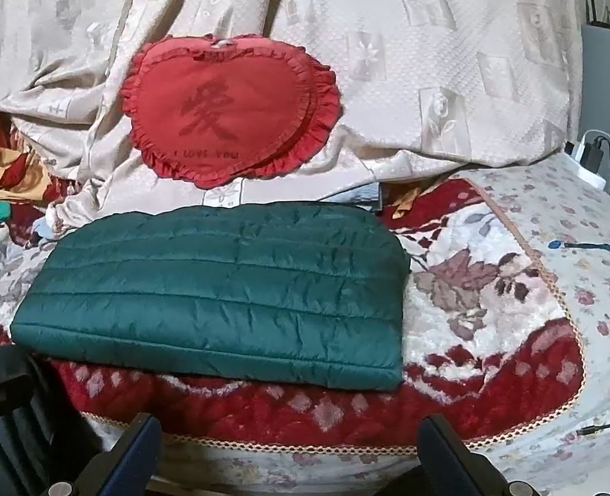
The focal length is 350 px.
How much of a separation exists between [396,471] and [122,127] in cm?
86.3

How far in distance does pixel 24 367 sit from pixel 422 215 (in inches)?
26.73

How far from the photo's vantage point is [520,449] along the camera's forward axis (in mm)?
272

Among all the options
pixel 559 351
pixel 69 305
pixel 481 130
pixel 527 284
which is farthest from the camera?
pixel 481 130

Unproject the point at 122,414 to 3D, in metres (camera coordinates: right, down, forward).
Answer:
(-0.205, 0.177, 0.313)

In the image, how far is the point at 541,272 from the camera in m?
0.353

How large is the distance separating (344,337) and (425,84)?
62.3 cm

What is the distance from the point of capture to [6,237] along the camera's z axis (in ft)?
2.059

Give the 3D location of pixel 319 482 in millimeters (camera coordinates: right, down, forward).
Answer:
(19, 247, 306)

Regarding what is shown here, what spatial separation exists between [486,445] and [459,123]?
62.8 centimetres

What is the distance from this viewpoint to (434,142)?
0.658 meters

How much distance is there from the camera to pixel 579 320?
0.296m

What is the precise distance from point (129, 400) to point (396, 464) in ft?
0.978

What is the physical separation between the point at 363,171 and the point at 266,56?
30.2 cm

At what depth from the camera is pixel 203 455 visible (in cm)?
31.4

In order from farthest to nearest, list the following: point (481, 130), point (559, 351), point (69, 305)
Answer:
point (481, 130)
point (69, 305)
point (559, 351)

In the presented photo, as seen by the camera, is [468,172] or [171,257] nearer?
[171,257]

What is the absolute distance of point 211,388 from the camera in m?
0.318

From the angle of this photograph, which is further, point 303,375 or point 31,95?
point 31,95

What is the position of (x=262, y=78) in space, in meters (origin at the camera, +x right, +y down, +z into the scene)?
(-0.075, -0.338, 0.619)

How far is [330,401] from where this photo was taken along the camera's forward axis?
1.005ft

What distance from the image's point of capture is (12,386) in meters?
0.120

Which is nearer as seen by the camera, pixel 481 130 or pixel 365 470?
pixel 365 470
